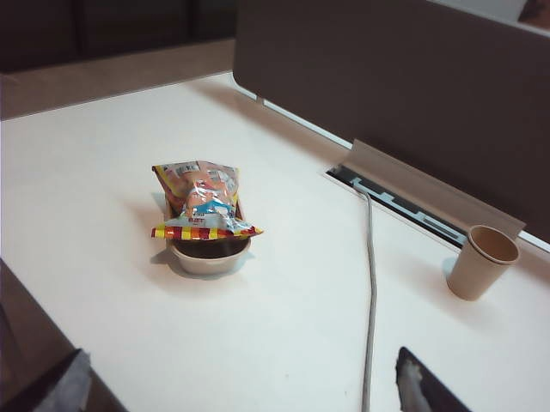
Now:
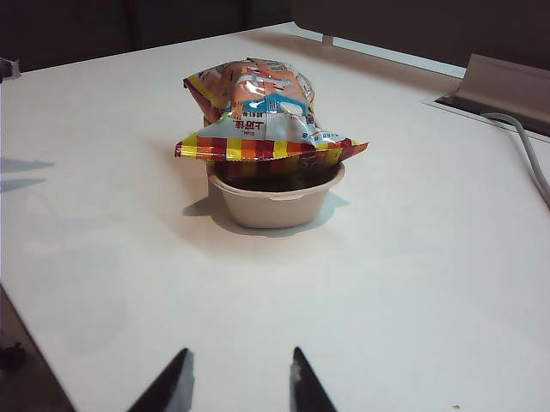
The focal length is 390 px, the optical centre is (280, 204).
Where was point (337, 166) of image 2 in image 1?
[246, 240]
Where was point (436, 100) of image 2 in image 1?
[327, 172]
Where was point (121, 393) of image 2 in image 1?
[123, 370]
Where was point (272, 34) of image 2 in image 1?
[217, 86]
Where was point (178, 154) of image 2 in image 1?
[153, 236]
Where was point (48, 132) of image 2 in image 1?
[45, 187]
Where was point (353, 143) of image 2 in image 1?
[256, 230]
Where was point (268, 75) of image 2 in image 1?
[209, 187]
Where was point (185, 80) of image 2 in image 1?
[153, 167]
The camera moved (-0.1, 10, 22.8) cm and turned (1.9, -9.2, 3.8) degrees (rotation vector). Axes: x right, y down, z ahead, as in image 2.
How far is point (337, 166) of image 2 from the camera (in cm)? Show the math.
In image 1: (246, 240)
Lens distortion: small
Corrected for the turn = (246, 240) rotated by (-1.9, 9.2, -3.8) degrees = (312, 253)
Disparity in y = 253 − 166 = 87 px
Pixels from centre = 253 − 204 = 49 px
Depth = (focal length × move down − pixels from centre × move ahead) ÷ disparity = (390 × 10 − 49 × 22.8) ÷ 87 = (3900 − 1117.2) ÷ 87 = 2782.8 ÷ 87 = 32.0 cm
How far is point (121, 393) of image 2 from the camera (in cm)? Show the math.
In image 1: (123, 370)
Lens distortion: small
Corrected for the turn = (123, 370) rotated by (-1.9, 9.2, -3.8) degrees = (201, 385)
Disparity in x = 201 − 121 = 80 px
Pixels from centre = 201 − 280 = -79 px
Depth = (focal length × move right − pixels from centre × move ahead) ÷ disparity = (390 × (-0.1) − (-79) × 22.8) ÷ 80 = (-39 − (-1801.2)) ÷ 80 = 1762.2 ÷ 80 = 22.0 cm
